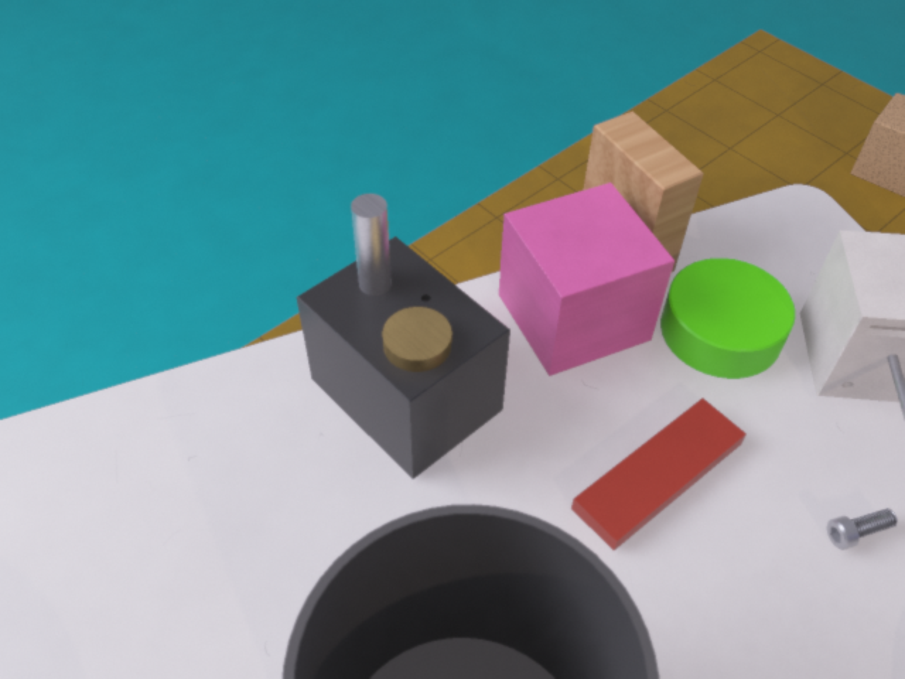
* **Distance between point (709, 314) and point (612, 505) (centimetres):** 10
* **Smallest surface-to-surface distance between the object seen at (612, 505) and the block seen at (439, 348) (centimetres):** 5
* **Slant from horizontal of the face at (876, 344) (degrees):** 90
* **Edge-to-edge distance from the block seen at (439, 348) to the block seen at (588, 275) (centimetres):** 3
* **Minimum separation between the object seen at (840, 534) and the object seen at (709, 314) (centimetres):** 8
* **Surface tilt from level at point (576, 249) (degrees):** 0
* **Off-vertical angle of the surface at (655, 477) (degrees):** 90
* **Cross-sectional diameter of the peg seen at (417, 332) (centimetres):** 3
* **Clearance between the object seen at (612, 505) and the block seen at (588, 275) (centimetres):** 4
